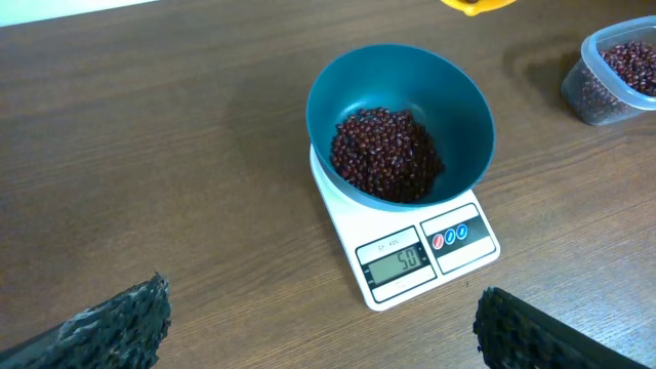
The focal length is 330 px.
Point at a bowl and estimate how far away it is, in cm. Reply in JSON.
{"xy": [397, 77], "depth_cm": 35.2}
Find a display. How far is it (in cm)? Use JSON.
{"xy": [402, 261], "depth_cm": 32.6}
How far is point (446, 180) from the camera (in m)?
0.33
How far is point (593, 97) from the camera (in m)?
0.41
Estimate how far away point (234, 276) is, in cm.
32.5
